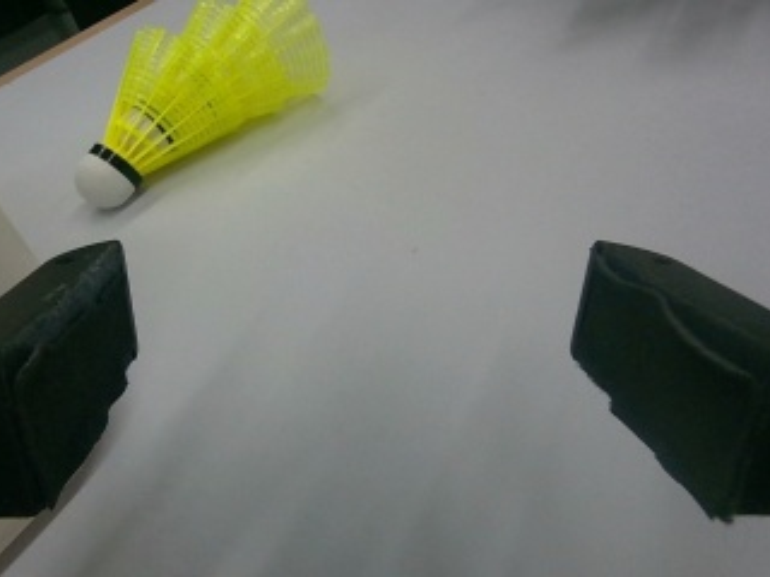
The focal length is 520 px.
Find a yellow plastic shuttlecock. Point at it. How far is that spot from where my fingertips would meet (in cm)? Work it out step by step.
Where the fingertips would meet: at (340, 266), depth ≈ 10.8 cm
Yellow plastic shuttlecock: at (212, 78), depth ≈ 24.5 cm
Forward = object depth - fingertip depth = 24.5 - 10.8 = 13.7 cm
Right of the fingertips ≈ -5.4 cm
Down from the fingertips ≈ -9.5 cm
Straight-line distance = √(forward² + right² + down²) = √(13.7² + (-5.4)² + (-9.5)²) = 17.5 cm
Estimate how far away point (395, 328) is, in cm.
16.7
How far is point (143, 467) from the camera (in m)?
0.148
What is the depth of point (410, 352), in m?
0.160
